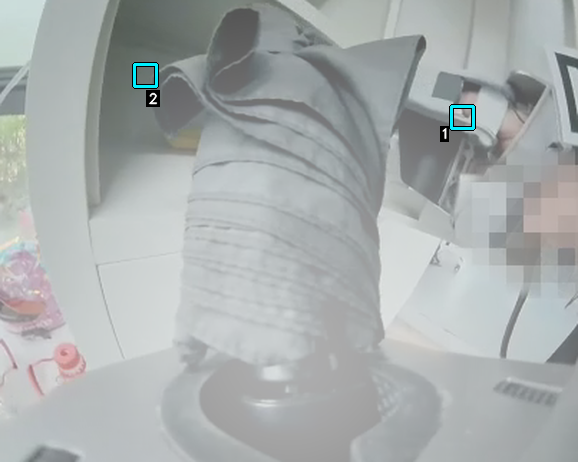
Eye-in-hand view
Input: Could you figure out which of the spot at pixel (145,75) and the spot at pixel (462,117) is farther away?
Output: the spot at pixel (145,75)
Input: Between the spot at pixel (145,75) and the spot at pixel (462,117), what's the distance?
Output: 511 mm
